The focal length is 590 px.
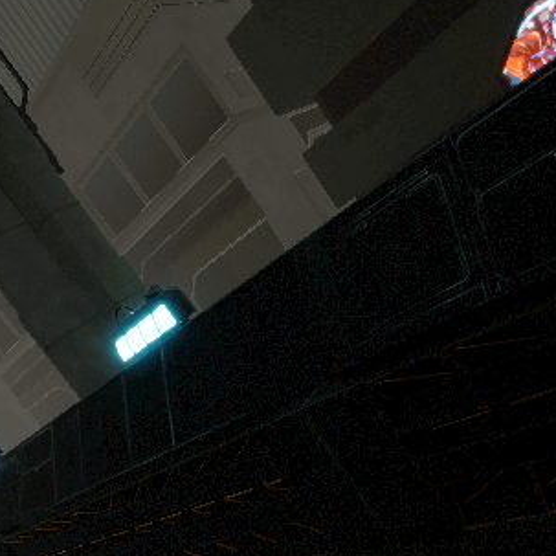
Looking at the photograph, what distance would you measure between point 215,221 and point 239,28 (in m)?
8.63

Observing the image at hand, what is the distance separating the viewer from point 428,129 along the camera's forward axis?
1287 cm

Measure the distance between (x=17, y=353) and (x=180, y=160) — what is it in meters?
16.7

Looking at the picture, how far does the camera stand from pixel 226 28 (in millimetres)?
22182

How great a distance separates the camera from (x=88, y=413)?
5.62 m

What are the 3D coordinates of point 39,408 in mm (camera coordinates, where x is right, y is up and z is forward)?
(-13900, -7631, 32735)

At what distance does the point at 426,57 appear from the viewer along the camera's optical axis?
1245 cm

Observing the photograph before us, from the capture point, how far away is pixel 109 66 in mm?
23751

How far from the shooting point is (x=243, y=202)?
69.0 ft

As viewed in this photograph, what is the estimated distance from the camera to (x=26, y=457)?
6.58m

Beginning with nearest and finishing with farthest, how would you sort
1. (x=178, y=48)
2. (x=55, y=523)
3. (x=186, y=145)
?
1. (x=55, y=523)
2. (x=178, y=48)
3. (x=186, y=145)

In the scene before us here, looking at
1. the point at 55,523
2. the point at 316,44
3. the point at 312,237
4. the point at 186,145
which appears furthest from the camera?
the point at 186,145

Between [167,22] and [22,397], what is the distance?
2285 centimetres

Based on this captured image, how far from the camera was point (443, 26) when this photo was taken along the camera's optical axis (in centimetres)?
1342

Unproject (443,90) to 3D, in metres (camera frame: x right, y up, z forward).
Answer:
(3.19, 3.50, 12.50)

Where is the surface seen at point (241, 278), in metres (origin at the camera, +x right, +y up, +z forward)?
(-1.41, -0.15, 22.26)

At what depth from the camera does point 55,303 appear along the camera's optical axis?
880 cm

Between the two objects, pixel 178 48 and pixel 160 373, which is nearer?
pixel 160 373

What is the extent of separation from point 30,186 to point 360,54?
8236mm

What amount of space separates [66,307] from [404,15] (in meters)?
9.54

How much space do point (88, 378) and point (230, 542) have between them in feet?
15.3

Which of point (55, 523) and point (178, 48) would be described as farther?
point (178, 48)

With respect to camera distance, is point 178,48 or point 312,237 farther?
point 178,48
